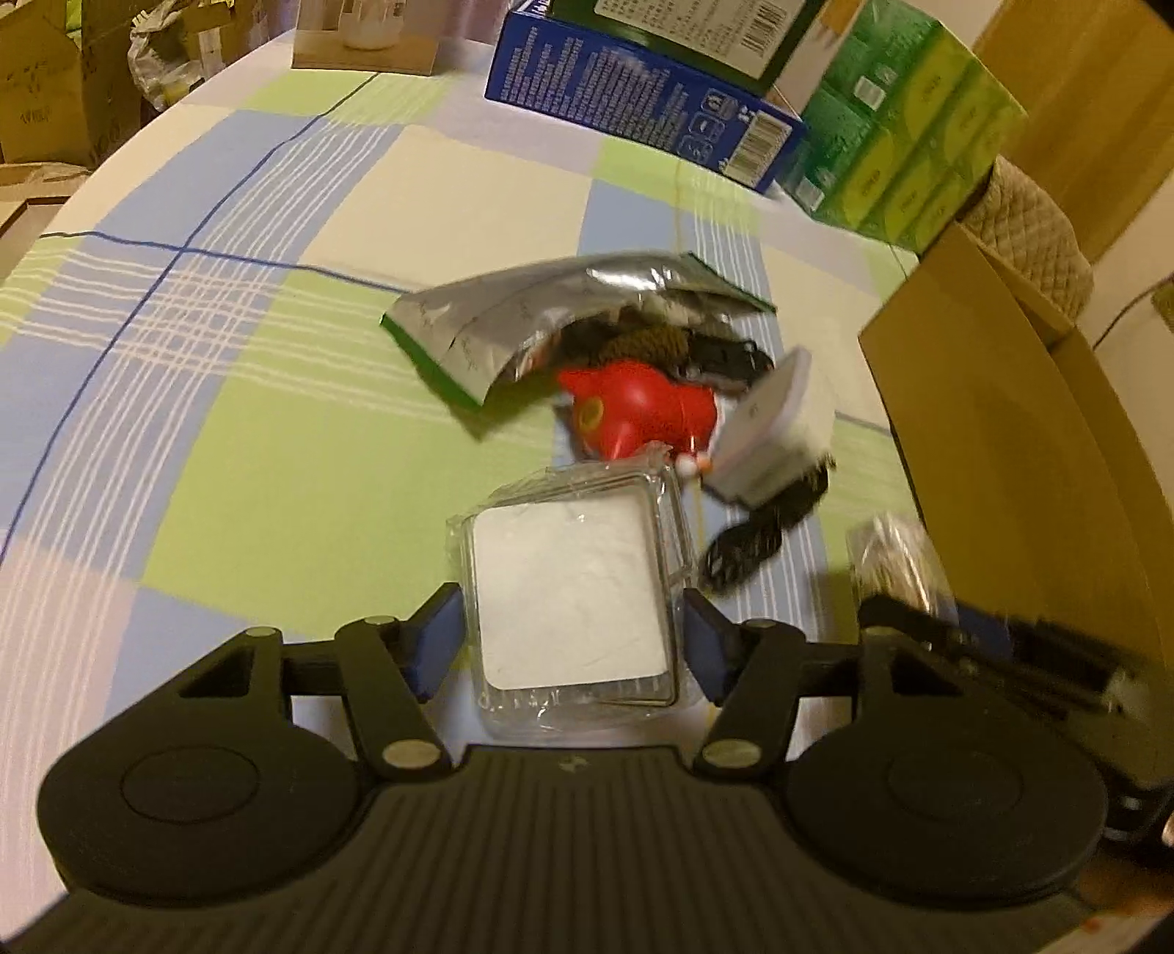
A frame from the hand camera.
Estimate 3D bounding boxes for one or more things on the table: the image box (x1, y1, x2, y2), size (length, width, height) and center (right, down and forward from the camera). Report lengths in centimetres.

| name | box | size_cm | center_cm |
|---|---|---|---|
| red toy figurine | [558, 360, 717, 461] | [6.7, 3.7, 4.0] | [2.0, -1.9, 23.1] |

